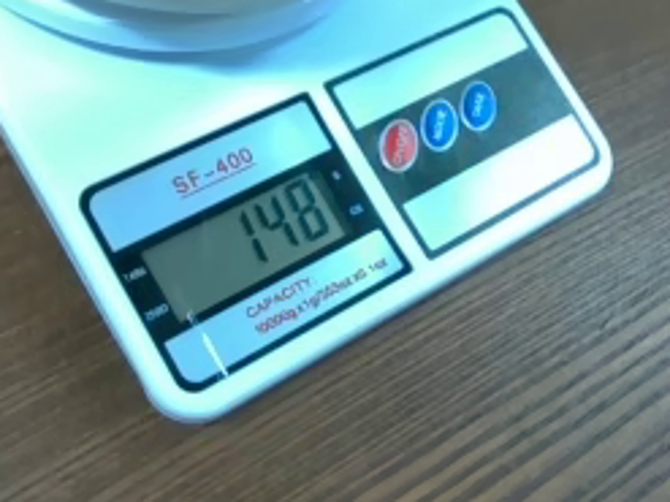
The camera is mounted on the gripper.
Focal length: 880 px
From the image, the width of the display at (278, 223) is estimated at 2.0 centimetres.
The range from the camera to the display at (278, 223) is 22.4 centimetres.
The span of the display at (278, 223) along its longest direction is 5.0 centimetres.
